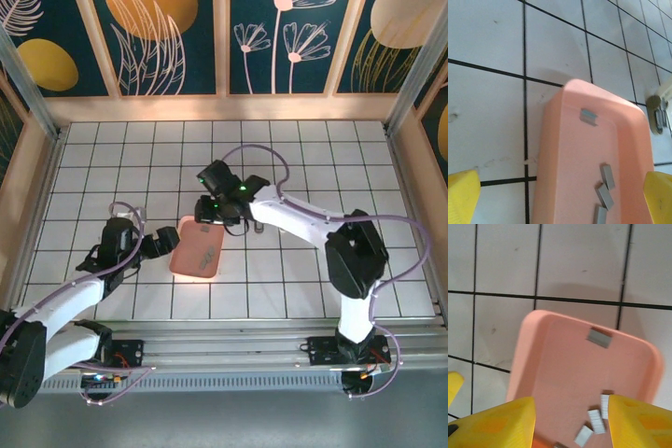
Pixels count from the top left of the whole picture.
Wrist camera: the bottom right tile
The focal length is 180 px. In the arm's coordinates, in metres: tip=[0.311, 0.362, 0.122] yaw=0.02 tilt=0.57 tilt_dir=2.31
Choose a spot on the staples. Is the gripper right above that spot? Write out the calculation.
Staples: at (596, 421)
Where the gripper would land: (610, 365)
Gap right in the picture ≈ -0.015 m
Gap up in the picture ≈ -0.062 m
Picture right, in the arm's axes = (cos(yaw), sin(yaw)) = (cos(0.02), sin(0.02)) = (1.000, 0.020)
Picture up, in the arm's axes = (-sin(yaw), cos(yaw)) = (-0.020, 1.000)
Move = gap right × picture right + gap up × picture up = -0.015 × (1.000, 0.020) + (-0.062) × (-0.020, 1.000) = (-0.014, -0.062) m
Goal = tip + move = (0.311, 0.362) + (-0.014, -0.062) = (0.297, 0.300) m
Length of the move = √((-0.014)² + (-0.062)²) = 0.064 m
Lined up (within 0.02 m)? 0.064 ≥ 0.02, so no
